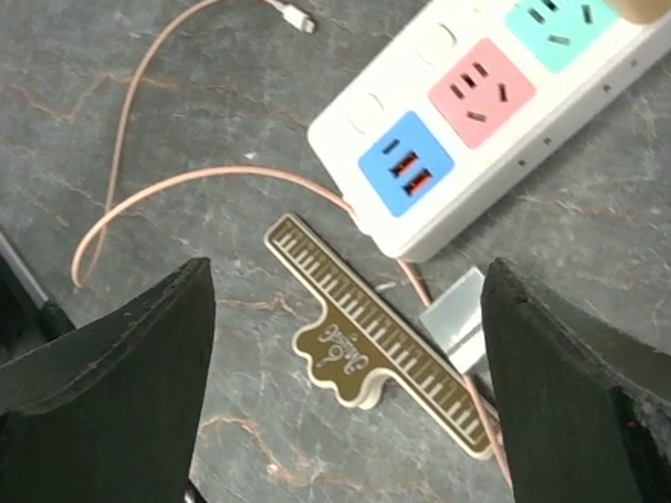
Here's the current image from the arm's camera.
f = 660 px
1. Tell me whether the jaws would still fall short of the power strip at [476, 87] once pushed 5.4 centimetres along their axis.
yes
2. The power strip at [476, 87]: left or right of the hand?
My answer: right.
